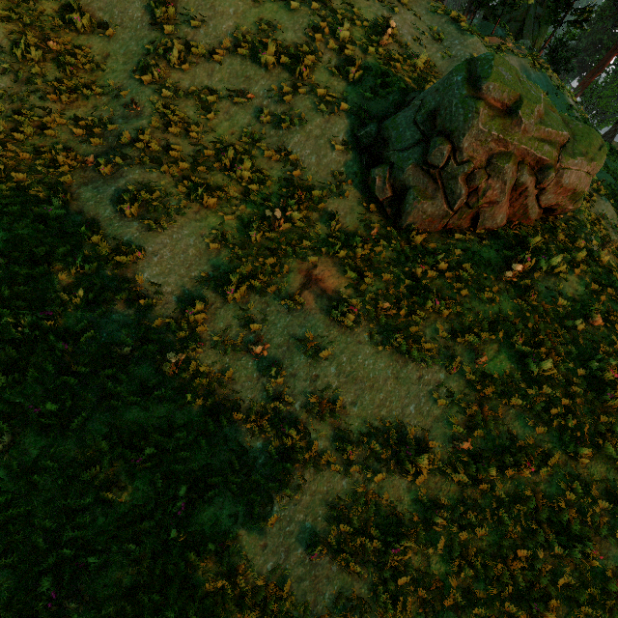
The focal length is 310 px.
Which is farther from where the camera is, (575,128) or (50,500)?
(575,128)

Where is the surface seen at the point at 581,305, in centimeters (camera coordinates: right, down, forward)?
(717, -9, 812)

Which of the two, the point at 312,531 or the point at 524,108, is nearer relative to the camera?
the point at 312,531

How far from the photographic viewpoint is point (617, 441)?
6824mm

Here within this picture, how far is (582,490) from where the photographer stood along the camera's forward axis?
261 inches

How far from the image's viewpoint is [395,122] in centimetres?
849

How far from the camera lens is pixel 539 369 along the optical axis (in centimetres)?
717

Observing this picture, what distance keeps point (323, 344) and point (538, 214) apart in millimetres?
7892

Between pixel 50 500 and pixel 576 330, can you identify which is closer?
pixel 50 500

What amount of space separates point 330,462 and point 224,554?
2694 mm

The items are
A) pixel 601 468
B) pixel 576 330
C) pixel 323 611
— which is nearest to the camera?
pixel 323 611

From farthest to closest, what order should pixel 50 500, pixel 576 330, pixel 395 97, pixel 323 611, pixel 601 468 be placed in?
1. pixel 395 97
2. pixel 576 330
3. pixel 601 468
4. pixel 323 611
5. pixel 50 500

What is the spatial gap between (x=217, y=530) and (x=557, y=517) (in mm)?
7022

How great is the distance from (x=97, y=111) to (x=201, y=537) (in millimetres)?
10597

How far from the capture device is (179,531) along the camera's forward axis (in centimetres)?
600

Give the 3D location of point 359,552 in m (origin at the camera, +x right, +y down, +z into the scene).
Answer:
(1.05, 5.06, 6.42)

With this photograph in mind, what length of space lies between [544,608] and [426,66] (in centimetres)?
1521

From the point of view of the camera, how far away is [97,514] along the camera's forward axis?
222 inches

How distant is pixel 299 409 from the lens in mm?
6953

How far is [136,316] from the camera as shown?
690 centimetres

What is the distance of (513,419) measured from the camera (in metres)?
7.07

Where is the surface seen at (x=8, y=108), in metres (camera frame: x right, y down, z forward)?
(-7.46, -4.97, 7.66)

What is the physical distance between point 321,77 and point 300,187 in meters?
3.64
